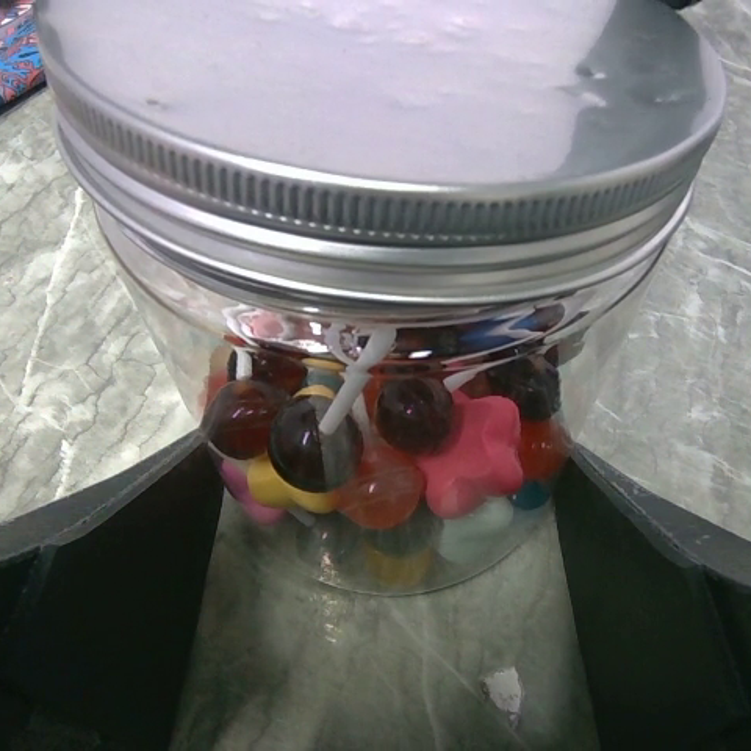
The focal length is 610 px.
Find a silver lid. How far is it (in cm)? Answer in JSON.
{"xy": [415, 124], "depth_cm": 5.6}
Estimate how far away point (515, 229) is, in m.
0.06
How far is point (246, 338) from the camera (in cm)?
7.3
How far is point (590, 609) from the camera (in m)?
0.12
